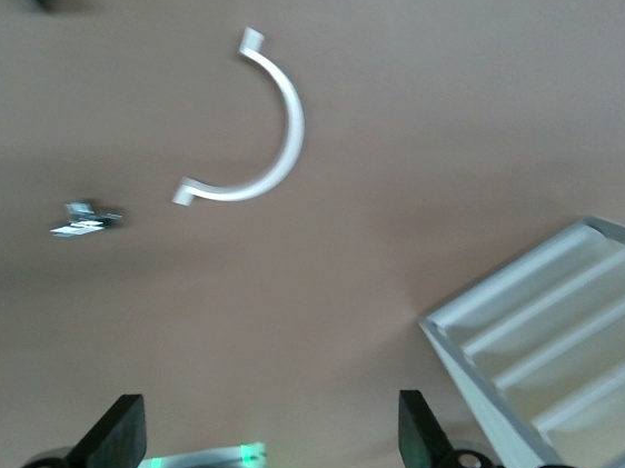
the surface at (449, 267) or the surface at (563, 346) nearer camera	the surface at (563, 346)
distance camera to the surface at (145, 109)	44.2 cm
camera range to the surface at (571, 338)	46.5 cm
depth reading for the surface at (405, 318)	60.5 cm
